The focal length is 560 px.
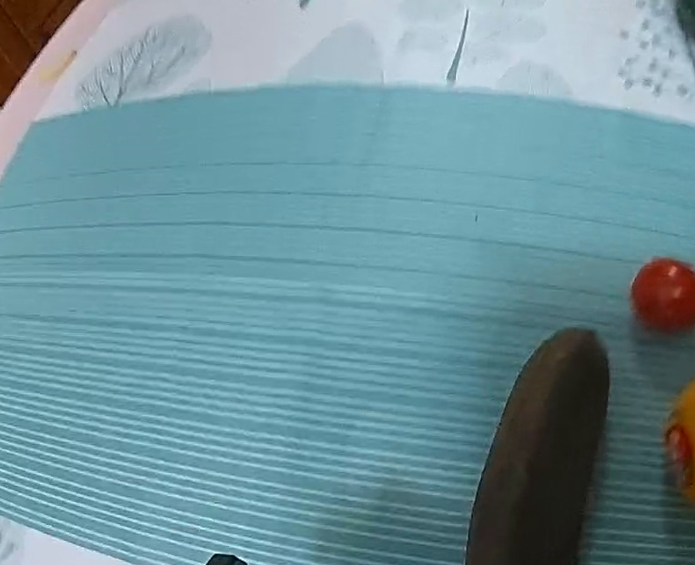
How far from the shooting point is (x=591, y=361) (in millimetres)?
164

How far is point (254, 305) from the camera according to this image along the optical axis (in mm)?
232

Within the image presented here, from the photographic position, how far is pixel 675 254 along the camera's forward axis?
19.8 centimetres

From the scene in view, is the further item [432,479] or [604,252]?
[604,252]

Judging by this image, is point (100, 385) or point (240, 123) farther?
point (240, 123)

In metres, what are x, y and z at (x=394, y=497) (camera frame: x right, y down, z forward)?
(0.014, 0.072, 0.178)

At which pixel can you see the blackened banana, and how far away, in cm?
(537, 549), 13.2 cm

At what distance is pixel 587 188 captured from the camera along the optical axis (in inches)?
8.79

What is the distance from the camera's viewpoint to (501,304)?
8.05 inches

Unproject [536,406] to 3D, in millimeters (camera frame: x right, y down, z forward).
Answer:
(55, 35, 153)

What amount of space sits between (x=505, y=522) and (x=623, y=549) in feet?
0.170

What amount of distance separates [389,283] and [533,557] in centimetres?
12.0

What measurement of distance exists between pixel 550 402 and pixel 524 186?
0.111 meters

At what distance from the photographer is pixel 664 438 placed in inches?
6.42

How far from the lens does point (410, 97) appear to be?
27.5 centimetres

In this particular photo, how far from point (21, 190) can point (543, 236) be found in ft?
1.079

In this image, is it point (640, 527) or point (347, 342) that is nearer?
point (640, 527)

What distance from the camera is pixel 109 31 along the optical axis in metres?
0.425
